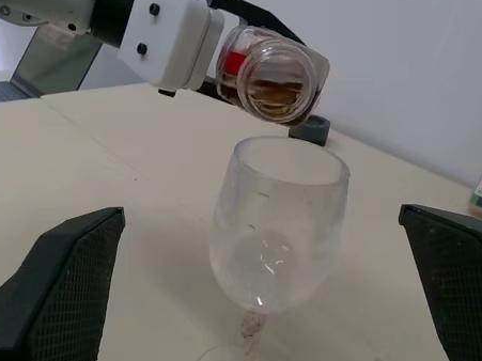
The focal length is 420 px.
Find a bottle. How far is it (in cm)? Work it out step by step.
Location: (270, 76)
Endpoints: (220, 54), (317, 98)
Apparent size = sqrt((317 - 220)^2 + (98 - 54)^2) = 107 px
Actual size: about 5.7 cm
Depth = focal length * actual size / apparent size = 420 * 5.7 / 107 = 22.4 cm
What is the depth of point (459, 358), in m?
0.079
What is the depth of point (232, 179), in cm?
20.7
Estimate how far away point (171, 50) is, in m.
0.200
